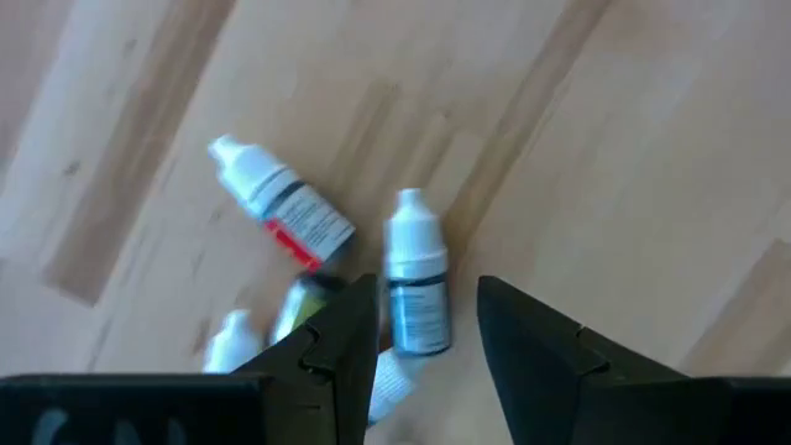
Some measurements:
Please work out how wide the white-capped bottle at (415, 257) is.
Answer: 2 cm
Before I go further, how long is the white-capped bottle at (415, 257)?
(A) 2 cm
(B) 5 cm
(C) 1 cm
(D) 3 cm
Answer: (B)
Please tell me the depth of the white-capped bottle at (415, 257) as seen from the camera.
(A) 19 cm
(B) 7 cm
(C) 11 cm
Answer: (C)
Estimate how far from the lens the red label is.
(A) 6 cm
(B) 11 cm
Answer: (B)
